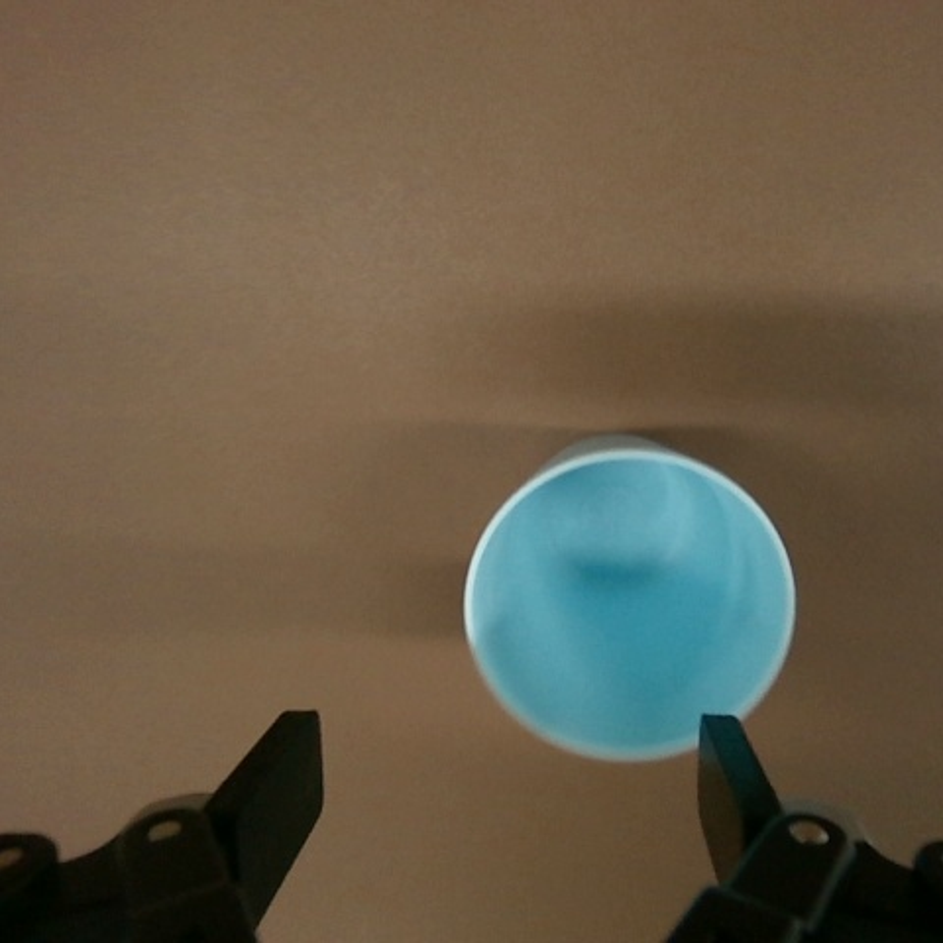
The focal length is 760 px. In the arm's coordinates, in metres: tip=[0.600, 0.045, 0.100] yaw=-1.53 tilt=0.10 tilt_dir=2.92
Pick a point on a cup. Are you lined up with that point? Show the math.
Cup: at (631, 590)
Spot straight below the gripper: (532, 614)
Offset right in the image ≈ 0.032 m
Offset up in the image ≈ 0.011 m
Image right, in the arm's axes = (cos(yaw), sin(yaw)) = (cos(-1.53), sin(-1.53)) = (0.041, -0.999)
Image up, in the arm's axes = (-sin(yaw), cos(yaw)) = (0.999, 0.041)
Move = offset right × image right + offset up × image up = 0.032 × (0.041, -0.999) + 0.011 × (0.999, 0.041) = (0.012, -0.032) m
Goal = tip + move = (0.600, 0.045) + (0.012, -0.032) = (0.612, 0.013) m
Distance to move = √(0.012² + (-0.032)²) = 0.034 m
Lined up (within 0.02 m)? 0.034 ≥ 0.02, so no
